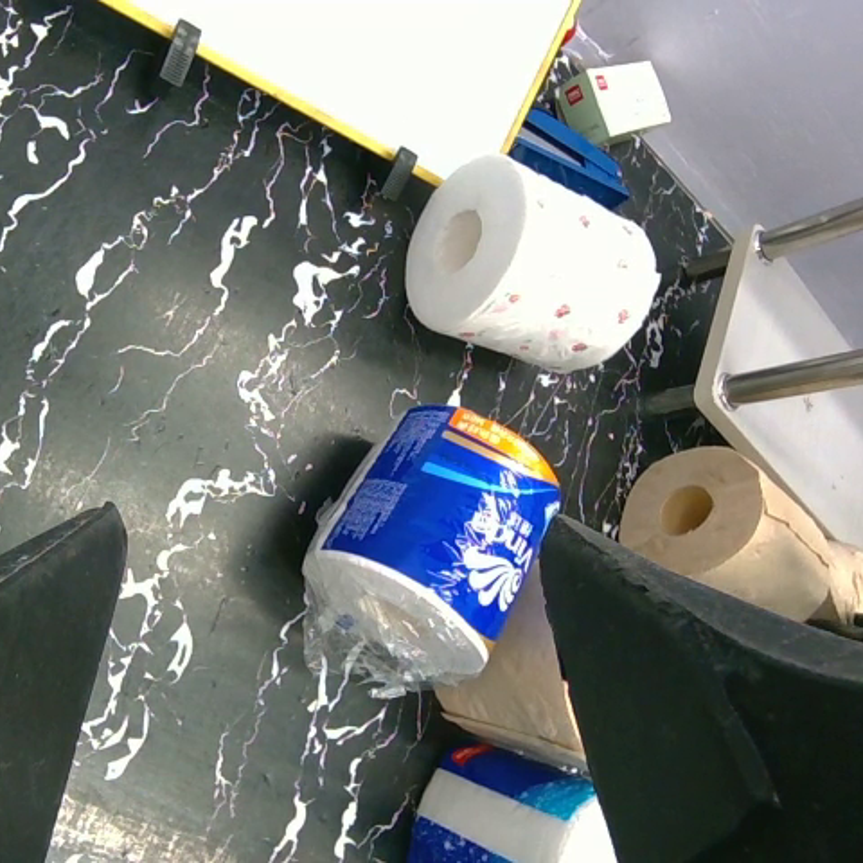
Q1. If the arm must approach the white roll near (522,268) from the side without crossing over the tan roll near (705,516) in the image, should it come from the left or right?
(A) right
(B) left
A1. B

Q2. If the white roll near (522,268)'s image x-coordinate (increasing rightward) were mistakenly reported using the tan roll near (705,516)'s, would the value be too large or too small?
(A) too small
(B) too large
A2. B

